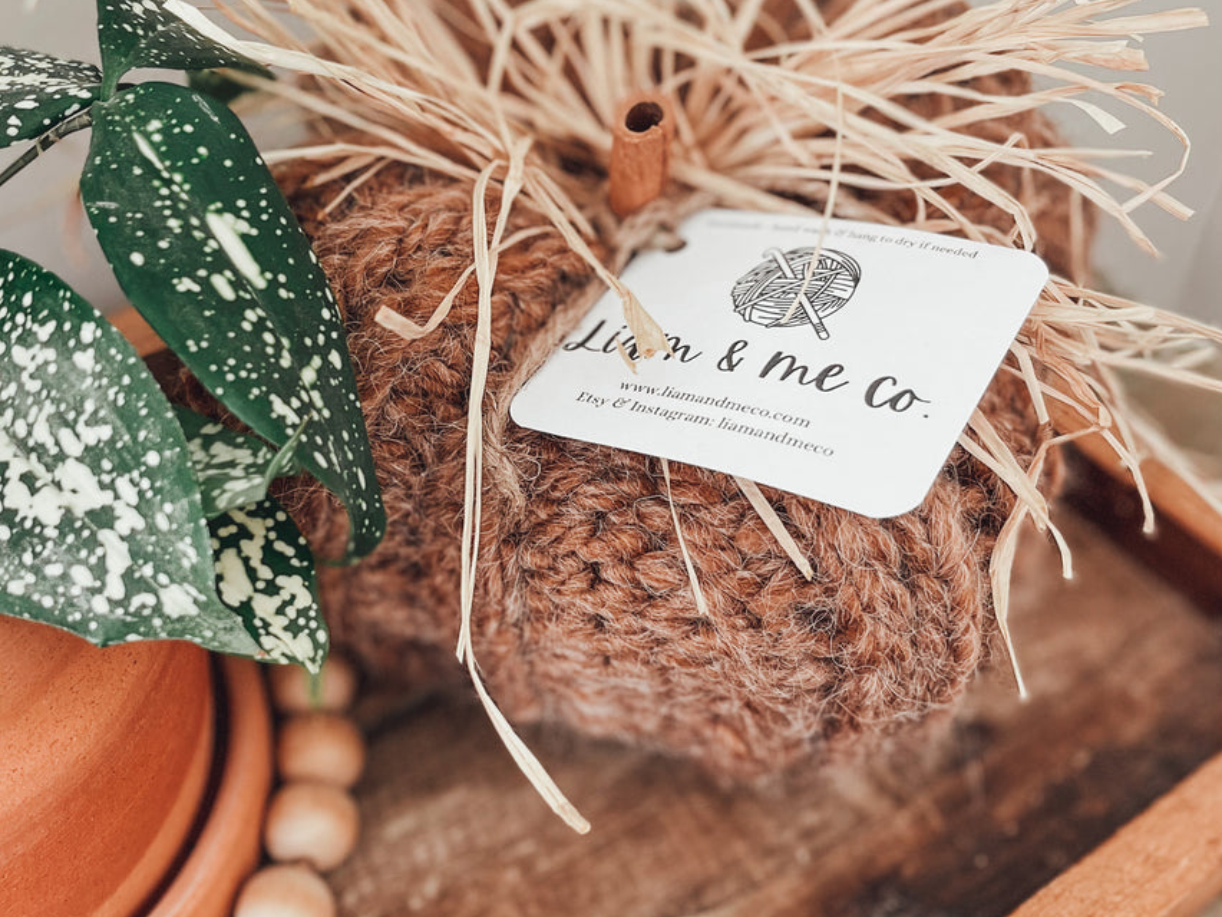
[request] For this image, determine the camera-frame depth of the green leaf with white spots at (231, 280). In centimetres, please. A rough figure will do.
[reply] 25 cm
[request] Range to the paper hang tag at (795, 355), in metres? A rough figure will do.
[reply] 0.29 m
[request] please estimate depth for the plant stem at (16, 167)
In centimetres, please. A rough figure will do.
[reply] 28 cm
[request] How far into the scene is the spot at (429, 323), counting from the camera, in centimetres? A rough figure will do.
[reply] 29 cm
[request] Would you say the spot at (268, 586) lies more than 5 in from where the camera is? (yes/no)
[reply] yes
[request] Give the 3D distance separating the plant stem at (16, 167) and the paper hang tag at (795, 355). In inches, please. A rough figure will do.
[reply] 5 in
